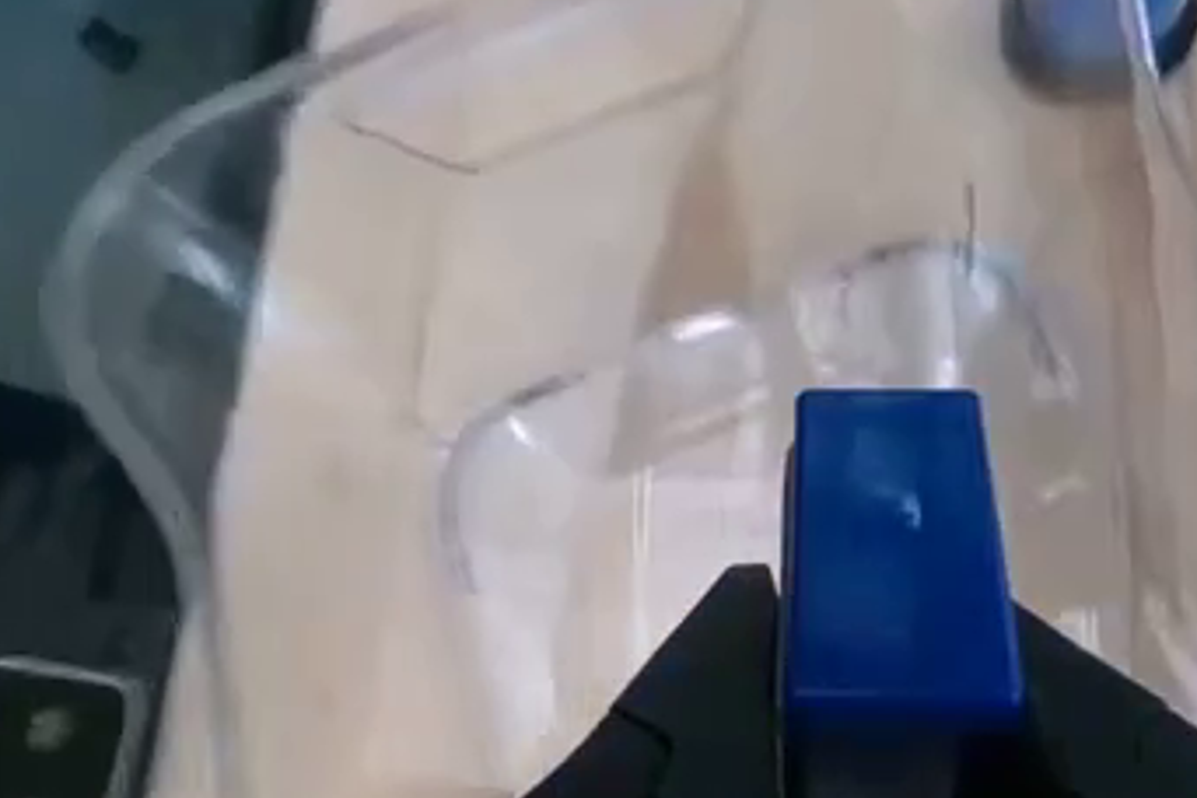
Measure the width of the blue rectangle near column 897, row 586 from the image. Use centimetres.
Answer:
1.6 cm wide.
How far from the camera would you say the blue rectangle near column 897, row 586 is, in centimetres?
Answer:
Roughly 8.0 cm from the viewpoint.
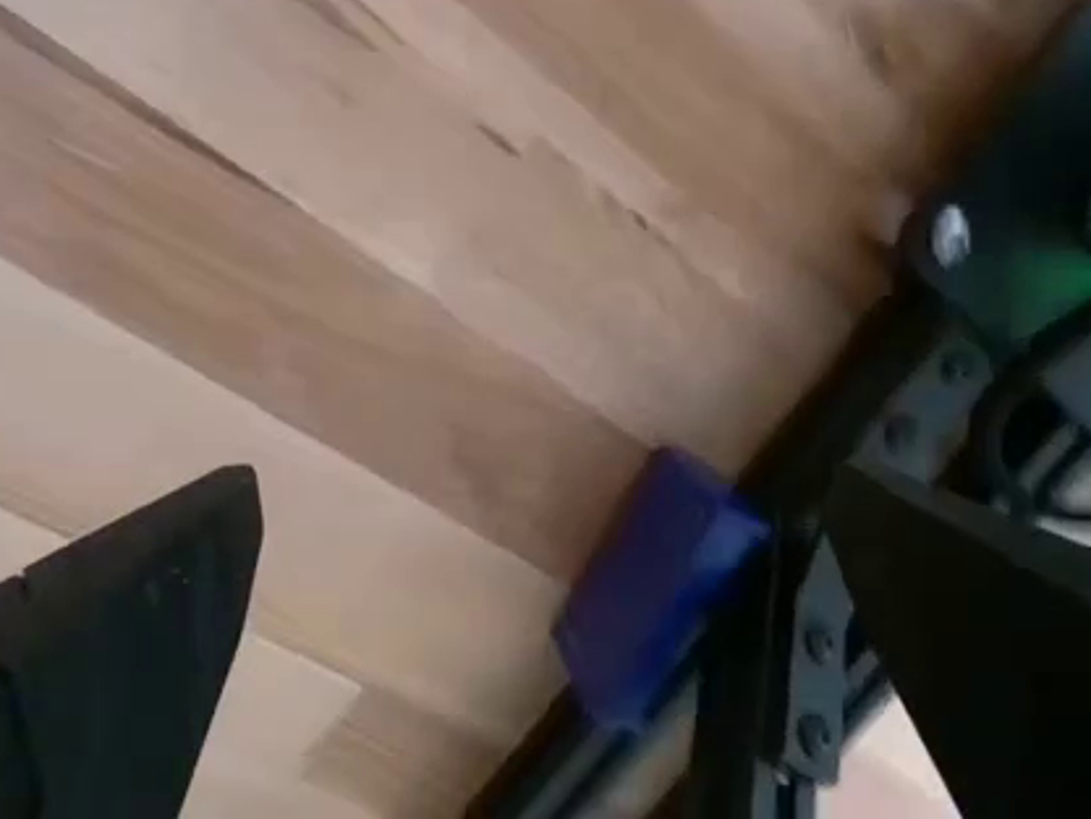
How far from the camera would you say the small blue block is, in centimetres?
Answer:
Roughly 20.0 cm from the viewpoint.
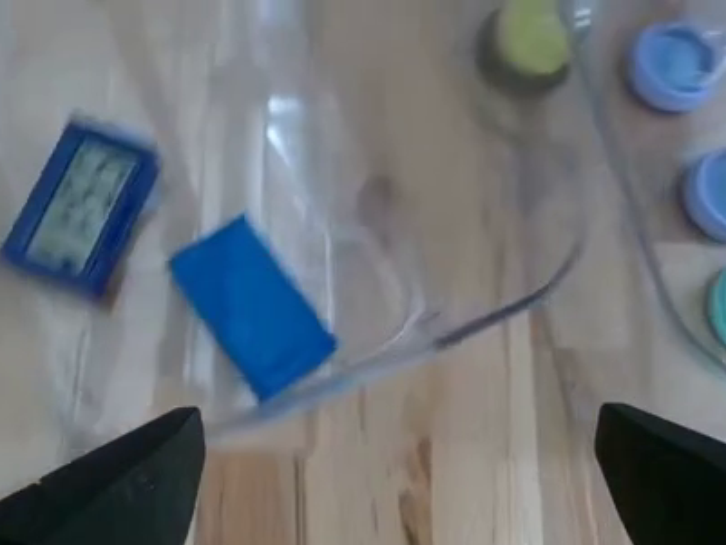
How far from the camera would you say the blue block near column 256, row 310 is, in centimetres?
Answer:
Roughly 21.0 cm from the viewpoint.
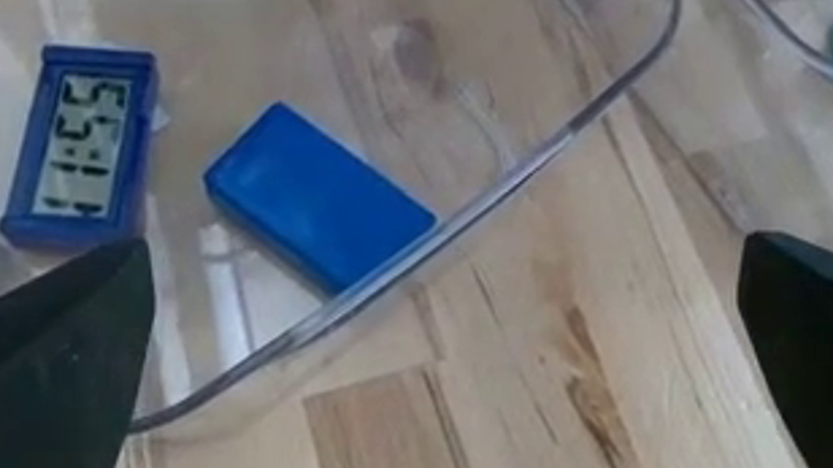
How far from the camera would you say the small blue clock is, in centimetres?
Answer:
Roughly 25.0 cm from the viewpoint.
